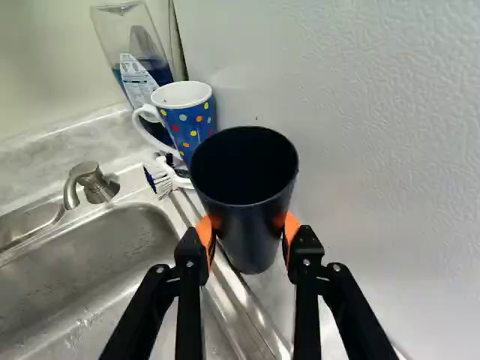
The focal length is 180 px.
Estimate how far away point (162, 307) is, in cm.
11.5
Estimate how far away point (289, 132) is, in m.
0.185
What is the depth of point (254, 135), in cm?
12.9
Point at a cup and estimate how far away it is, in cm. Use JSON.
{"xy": [189, 104], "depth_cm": 24.3}
